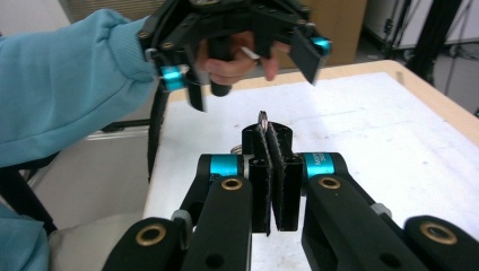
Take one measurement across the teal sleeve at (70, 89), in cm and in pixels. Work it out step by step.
Real span ~ 13.3 cm
Edges: (54, 32), (83, 136)
Span in the image = sqrt((83 - 54)**2 + (136 - 32)**2) = 108 px
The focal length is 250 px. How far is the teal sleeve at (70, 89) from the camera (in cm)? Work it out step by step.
Depth = focal length * real span / span in the image = 250 * 13.3 / 108 = 30.8 cm
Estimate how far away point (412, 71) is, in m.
1.28
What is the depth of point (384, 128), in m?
0.43
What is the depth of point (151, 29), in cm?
17.2
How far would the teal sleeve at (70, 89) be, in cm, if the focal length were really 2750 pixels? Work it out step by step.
Depth = focal length * real span / span in the image = 2750 * 13.3 / 108 = 338.7 cm
